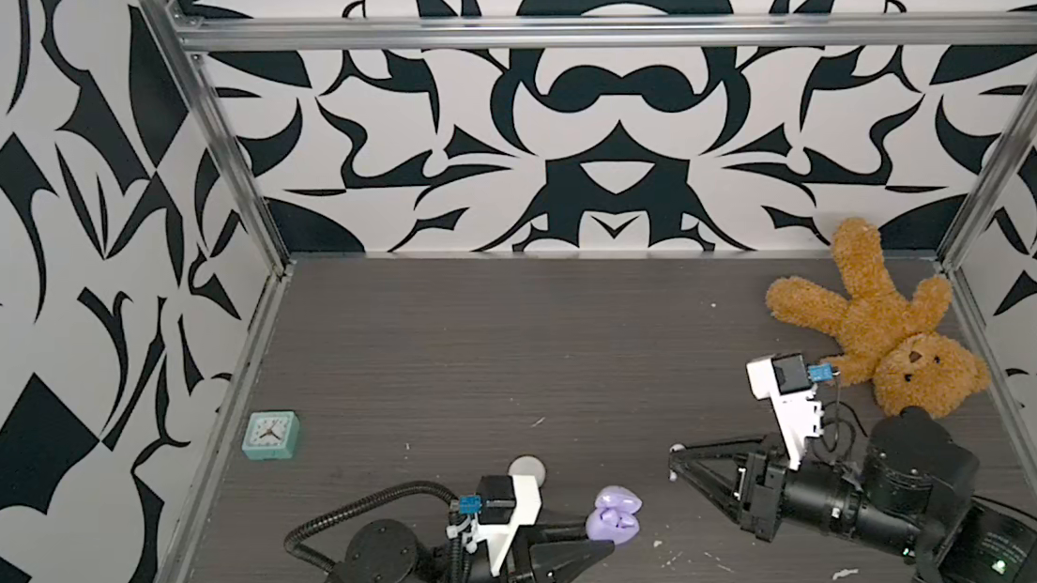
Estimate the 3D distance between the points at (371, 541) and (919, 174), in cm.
102.4
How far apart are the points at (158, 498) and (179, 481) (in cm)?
6.6
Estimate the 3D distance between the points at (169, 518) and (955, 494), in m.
0.968
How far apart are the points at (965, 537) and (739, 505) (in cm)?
16.4
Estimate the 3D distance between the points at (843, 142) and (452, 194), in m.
0.637
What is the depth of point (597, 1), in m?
0.941
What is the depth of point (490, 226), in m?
1.241
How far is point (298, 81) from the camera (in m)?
1.028
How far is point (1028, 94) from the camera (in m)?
1.040
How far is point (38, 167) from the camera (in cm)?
73.6
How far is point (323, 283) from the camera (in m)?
1.247
